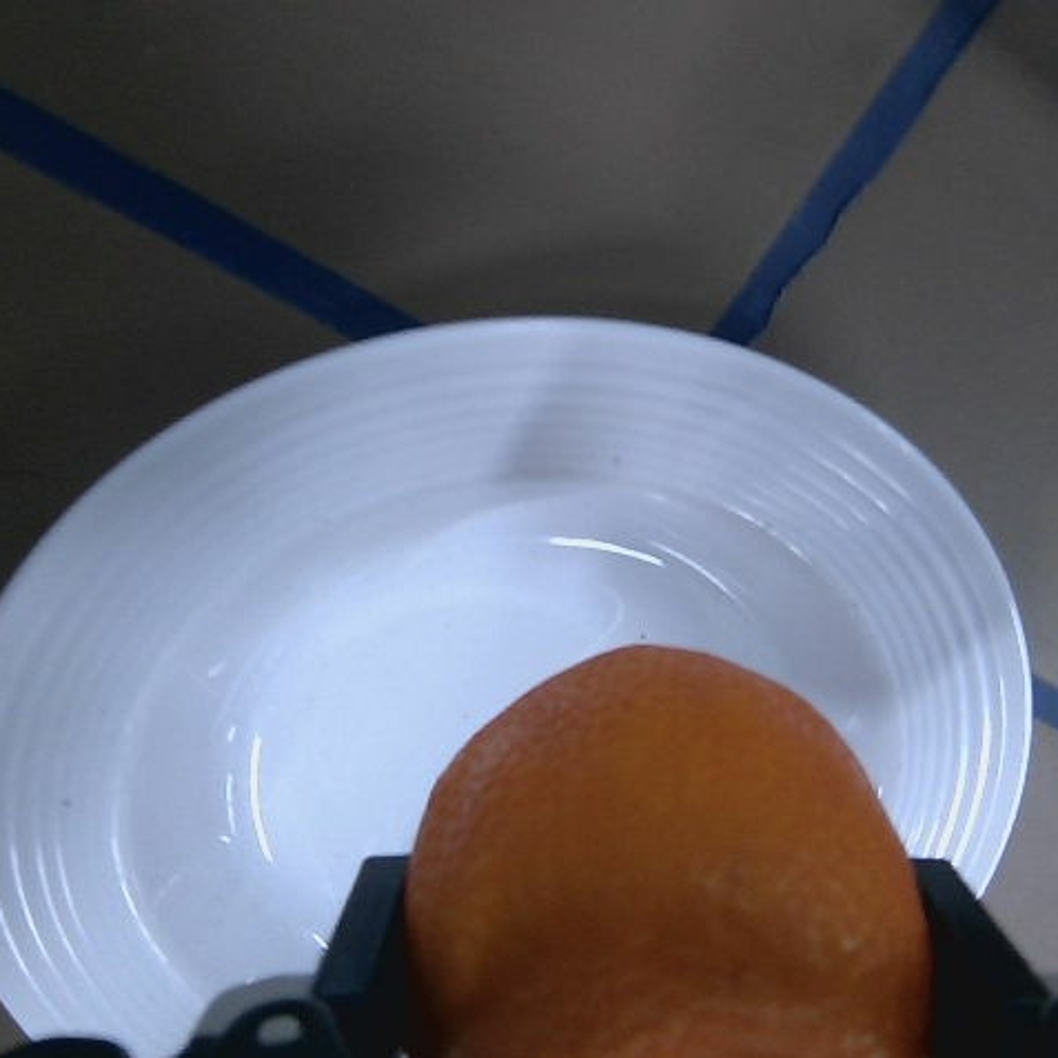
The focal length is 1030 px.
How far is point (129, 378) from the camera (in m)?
0.196
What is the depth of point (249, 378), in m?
0.199
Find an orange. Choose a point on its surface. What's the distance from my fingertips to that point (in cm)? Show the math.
Where the fingertips would meet: at (649, 905), depth ≈ 16.0 cm
Orange: at (664, 875), depth ≈ 12.3 cm
Ahead = object depth - fingertip depth = 12.3 - 16.0 = -3.7 cm
Right of the fingertips ≈ -0.1 cm
Down from the fingertips ≈ -1.7 cm
Distance = √(ahead² + right² + down²) = √((-3.7)² + (-0.1)² + (-1.7)²) = 4.1 cm
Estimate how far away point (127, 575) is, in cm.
18.0
